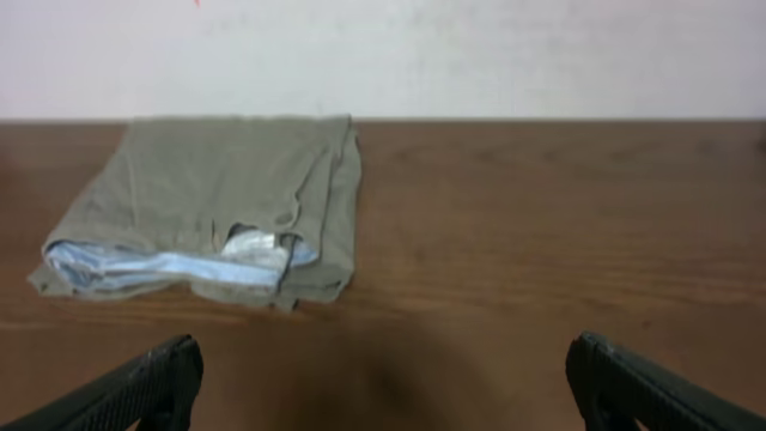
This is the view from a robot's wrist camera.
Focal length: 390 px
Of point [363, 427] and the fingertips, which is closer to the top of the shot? the fingertips
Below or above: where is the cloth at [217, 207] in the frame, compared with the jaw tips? above
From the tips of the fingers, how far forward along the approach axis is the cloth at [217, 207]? 11.3 inches
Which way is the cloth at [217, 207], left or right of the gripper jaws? left
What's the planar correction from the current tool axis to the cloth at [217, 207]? 6.8 inches left, then 3.7 inches down
